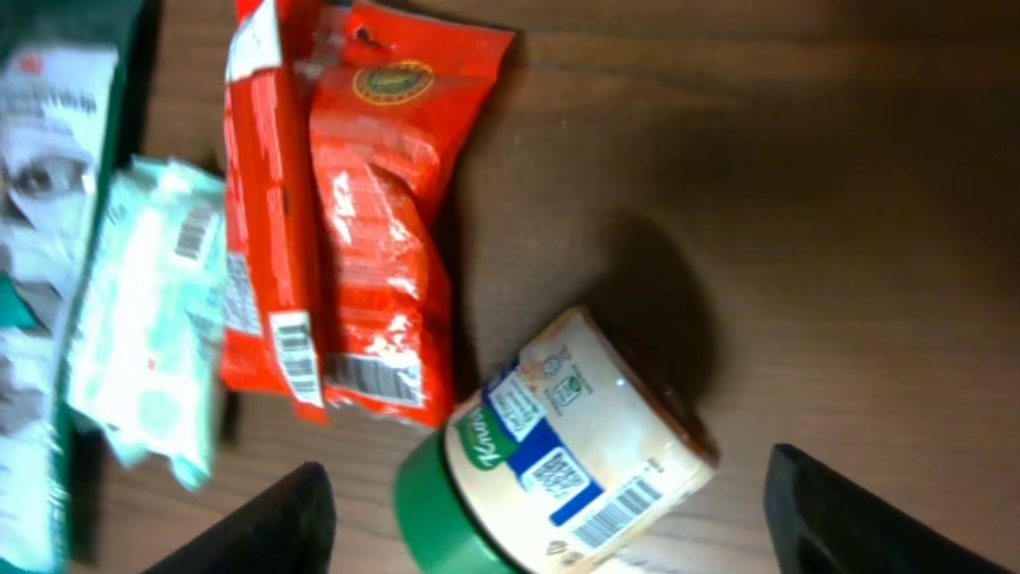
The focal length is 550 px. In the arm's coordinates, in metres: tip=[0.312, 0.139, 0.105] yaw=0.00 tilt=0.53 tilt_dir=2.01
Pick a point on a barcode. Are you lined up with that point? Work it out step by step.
Barcode: pixel (639, 495)
Going straight down, the gripper lands at: (582, 444)
Offset right in the image ≈ 0.014 m
Offset up in the image ≈ -0.014 m
Image right, in the arm's axes = (cos(yaw), sin(yaw)) = (cos(0.00), sin(0.00)) = (1.000, 0.000)
Image up, in the arm's axes = (-sin(yaw), cos(yaw)) = (0.000, 1.000)
Move = offset right · image right + offset up · image up = 0.014 · (1.000, 0.000) + (-0.014) · (0.000, 1.000) = (0.014, -0.014) m
New position = tip + move = (0.312, 0.139) + (0.014, -0.014) = (0.326, 0.125) m
Distance to move = √(0.014² + (-0.014)²) = 0.01980 m
Lined up (within 0.02 m)? 0.01980 < 0.02, so yes
